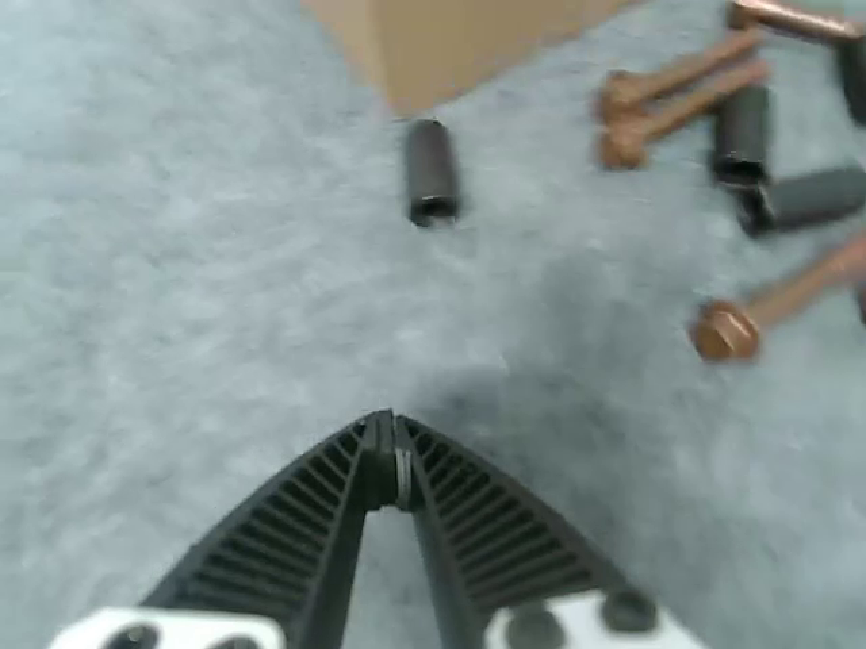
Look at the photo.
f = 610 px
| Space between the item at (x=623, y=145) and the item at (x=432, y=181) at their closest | 5.1 centimetres |
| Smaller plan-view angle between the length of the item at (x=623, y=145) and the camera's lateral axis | 30 degrees |
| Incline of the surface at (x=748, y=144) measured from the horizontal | 14 degrees |
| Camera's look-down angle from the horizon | 62 degrees |
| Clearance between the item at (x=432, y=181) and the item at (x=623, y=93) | 5.6 centimetres |
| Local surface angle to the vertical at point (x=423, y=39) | 1 degree |
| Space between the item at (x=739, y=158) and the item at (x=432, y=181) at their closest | 8.4 centimetres |
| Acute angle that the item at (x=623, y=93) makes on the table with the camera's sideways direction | 34 degrees |
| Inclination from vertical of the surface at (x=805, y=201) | 56 degrees |
